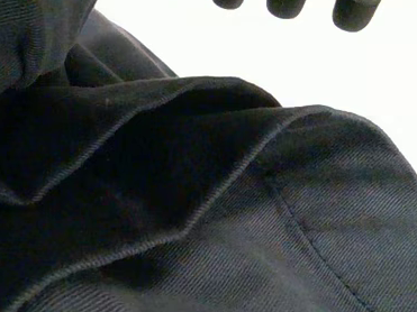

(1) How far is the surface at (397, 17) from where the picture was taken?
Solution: 63.8 centimetres
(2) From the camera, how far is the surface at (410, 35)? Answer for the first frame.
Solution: 63.3 centimetres
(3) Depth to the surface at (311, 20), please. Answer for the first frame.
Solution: 69.5 centimetres
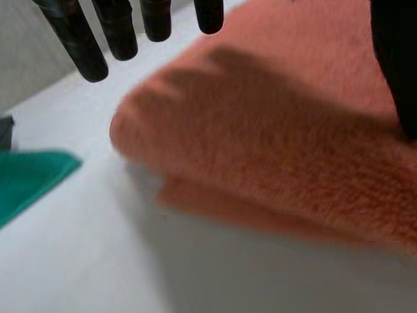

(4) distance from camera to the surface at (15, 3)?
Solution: 54.9 centimetres
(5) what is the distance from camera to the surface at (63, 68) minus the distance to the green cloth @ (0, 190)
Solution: 35.0 centimetres
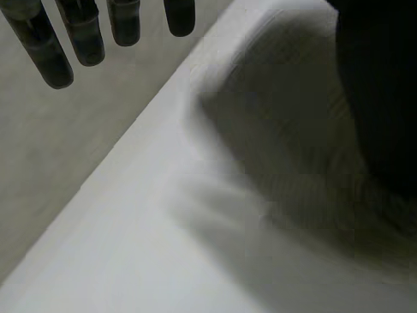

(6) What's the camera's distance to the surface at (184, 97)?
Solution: 48.7 centimetres
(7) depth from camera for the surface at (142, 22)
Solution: 61.5 centimetres
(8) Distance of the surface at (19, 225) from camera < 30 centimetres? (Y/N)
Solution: N
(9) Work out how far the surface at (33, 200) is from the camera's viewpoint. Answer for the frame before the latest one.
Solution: 23.7 centimetres
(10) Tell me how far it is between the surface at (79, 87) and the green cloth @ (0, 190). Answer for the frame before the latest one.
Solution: 26.4 centimetres
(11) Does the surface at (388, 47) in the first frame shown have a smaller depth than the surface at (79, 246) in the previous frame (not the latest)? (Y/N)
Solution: N
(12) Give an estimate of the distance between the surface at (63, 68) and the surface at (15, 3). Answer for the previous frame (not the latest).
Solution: 12.6 centimetres
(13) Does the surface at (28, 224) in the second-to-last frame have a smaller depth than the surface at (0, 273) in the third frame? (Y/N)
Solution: Y
